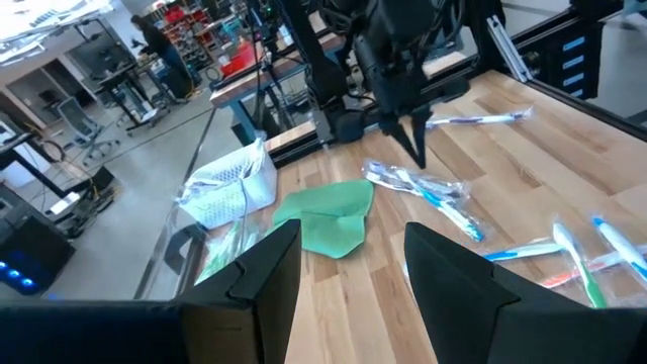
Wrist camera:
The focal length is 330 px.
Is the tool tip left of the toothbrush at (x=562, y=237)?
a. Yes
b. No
a
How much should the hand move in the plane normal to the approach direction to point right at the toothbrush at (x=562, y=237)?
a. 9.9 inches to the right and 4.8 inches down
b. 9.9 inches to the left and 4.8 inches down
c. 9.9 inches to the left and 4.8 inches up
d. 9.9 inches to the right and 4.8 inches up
a
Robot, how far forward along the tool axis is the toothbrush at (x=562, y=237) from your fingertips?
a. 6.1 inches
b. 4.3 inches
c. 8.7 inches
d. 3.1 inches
c
